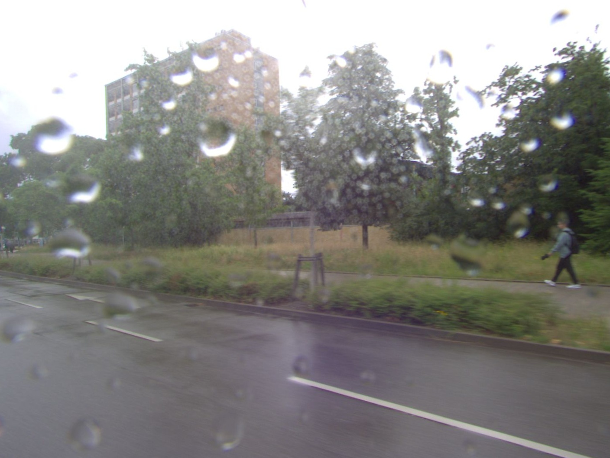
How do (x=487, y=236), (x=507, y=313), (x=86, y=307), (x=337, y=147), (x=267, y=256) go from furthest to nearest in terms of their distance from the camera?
1. (x=487, y=236)
2. (x=267, y=256)
3. (x=86, y=307)
4. (x=337, y=147)
5. (x=507, y=313)

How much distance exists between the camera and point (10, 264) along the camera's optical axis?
83.3ft

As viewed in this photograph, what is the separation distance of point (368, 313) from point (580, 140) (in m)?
17.1

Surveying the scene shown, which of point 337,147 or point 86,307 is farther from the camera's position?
point 86,307

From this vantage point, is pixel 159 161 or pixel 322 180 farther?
pixel 159 161

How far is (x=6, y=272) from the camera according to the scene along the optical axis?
24572 millimetres

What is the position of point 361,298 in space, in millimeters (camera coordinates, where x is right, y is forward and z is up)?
(1123, 8448, -1334)

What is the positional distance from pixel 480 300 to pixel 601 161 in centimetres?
1509

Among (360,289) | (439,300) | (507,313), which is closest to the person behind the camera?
(507,313)

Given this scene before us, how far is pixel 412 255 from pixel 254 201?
12.9 metres

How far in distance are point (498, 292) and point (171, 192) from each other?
2920cm

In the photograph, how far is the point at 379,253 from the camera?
19580mm

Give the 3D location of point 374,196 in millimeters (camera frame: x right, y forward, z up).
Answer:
(3834, 23194, 1706)

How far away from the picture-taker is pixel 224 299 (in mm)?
11005

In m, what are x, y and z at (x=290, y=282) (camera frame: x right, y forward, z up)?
(-0.35, 10.75, -1.31)

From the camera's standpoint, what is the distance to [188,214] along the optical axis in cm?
3108

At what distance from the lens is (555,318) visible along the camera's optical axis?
6931 mm

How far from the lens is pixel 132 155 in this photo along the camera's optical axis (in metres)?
30.8

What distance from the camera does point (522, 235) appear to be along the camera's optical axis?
22.0 metres

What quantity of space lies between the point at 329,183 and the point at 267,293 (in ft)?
9.55

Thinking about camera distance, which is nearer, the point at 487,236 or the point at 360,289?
the point at 360,289

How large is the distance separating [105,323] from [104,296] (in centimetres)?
514

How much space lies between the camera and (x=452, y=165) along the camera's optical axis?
25.3 meters
